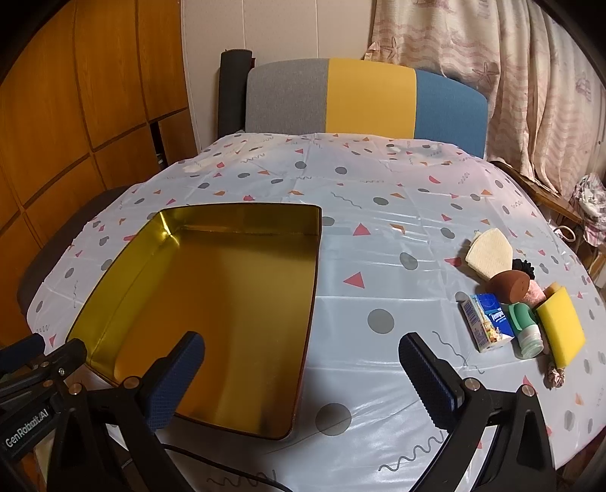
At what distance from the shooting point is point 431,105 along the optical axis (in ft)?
2.271

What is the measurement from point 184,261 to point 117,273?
0.351 feet

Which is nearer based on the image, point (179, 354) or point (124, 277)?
point (179, 354)

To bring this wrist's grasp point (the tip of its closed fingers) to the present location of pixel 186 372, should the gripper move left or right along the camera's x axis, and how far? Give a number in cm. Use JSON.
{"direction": "left", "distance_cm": 5.1}

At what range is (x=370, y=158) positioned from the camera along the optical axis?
2.033 ft

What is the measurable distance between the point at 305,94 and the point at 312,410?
1.057 metres

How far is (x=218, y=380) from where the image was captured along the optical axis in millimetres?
193

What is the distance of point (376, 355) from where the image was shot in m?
0.210

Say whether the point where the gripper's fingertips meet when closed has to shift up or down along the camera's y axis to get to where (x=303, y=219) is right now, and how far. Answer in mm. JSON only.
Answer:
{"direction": "up", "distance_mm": 100}

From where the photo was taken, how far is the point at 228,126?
100.1 centimetres

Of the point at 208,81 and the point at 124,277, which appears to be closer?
the point at 124,277

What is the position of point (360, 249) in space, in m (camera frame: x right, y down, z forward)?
(0.083, -0.020, 0.319)

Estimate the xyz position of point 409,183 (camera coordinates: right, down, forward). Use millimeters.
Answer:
(270, -203, 514)

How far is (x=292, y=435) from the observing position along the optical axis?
0.519ft

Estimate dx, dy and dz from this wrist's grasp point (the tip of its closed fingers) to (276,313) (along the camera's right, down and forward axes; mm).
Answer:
(-28, 16, 120)

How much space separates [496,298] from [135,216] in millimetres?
695

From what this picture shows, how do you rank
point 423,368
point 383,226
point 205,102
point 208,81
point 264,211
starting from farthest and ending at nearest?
point 205,102 → point 208,81 → point 383,226 → point 264,211 → point 423,368

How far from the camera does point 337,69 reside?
0.712 meters

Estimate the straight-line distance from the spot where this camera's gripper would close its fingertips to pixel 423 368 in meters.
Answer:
0.070

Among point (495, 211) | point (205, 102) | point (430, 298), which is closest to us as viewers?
point (430, 298)

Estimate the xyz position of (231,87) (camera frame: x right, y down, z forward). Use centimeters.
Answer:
(-35.1, -88.9, 87.6)

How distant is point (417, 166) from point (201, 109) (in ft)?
4.285

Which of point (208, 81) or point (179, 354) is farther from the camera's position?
point (208, 81)

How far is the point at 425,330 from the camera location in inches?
8.95

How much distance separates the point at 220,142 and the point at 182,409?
916 mm

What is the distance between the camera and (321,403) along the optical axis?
0.583ft

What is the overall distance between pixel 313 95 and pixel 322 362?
1.001m
